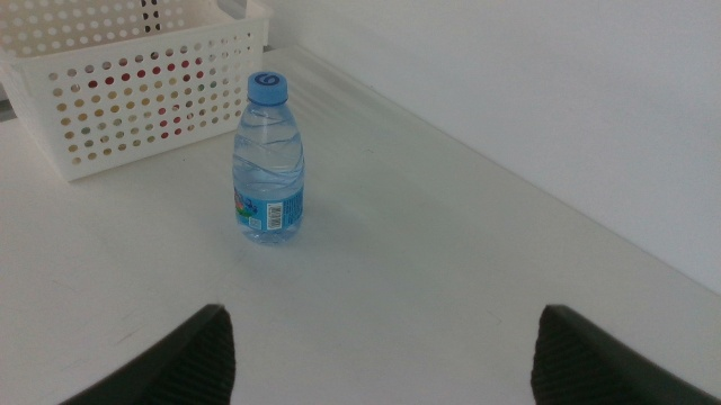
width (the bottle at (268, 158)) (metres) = 0.060
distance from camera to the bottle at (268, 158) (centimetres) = 42.8
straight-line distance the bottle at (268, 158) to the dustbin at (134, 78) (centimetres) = 18.0
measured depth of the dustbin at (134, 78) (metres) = 0.499
